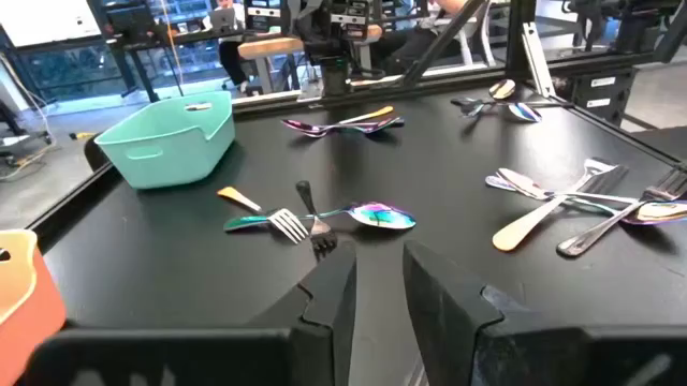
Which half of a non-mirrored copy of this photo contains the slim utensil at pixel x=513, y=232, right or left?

right

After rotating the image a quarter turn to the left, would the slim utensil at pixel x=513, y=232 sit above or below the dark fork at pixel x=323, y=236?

above

